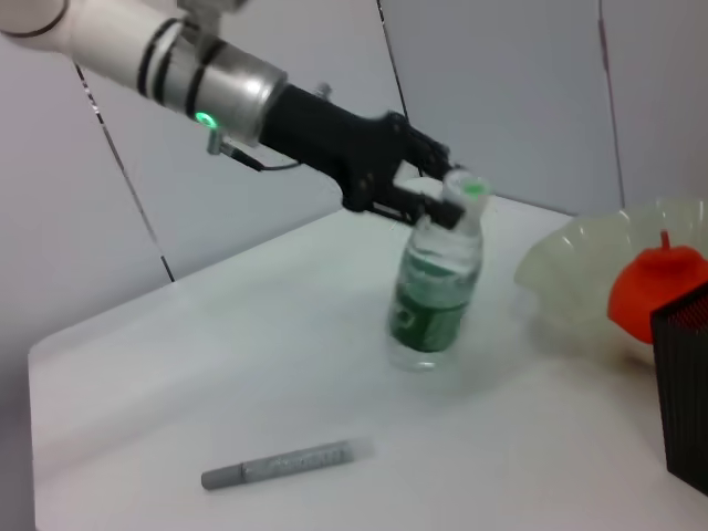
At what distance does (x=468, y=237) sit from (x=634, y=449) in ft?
0.56

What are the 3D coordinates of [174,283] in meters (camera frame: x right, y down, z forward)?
(-0.250, 0.022, 0.898)

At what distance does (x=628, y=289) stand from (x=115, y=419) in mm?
460

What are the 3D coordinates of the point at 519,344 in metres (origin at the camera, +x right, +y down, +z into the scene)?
(0.132, 0.065, 0.560)

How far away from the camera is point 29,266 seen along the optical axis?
83.8 centimetres

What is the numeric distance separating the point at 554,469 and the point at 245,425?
0.26 m

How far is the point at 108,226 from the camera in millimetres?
866

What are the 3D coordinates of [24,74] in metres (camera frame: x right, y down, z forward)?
(-0.387, -0.222, 0.778)

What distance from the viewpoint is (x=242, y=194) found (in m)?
0.93

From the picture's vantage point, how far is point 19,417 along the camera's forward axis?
0.88 metres

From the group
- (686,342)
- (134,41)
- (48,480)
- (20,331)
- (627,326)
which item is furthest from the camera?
(20,331)

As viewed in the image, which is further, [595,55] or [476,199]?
[595,55]

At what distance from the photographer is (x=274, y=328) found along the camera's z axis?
0.70 meters

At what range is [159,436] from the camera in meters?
0.58

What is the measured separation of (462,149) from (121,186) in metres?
0.45

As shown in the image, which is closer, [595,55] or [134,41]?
[134,41]

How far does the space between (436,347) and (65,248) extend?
550 mm

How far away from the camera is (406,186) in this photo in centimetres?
100.4

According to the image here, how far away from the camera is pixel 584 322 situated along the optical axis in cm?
54.9

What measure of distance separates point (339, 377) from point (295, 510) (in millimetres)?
150

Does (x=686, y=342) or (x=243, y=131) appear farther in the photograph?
(x=243, y=131)

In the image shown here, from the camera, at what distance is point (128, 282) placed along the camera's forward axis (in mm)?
898

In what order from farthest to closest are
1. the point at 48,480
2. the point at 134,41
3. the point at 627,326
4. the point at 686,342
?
the point at 48,480, the point at 627,326, the point at 134,41, the point at 686,342
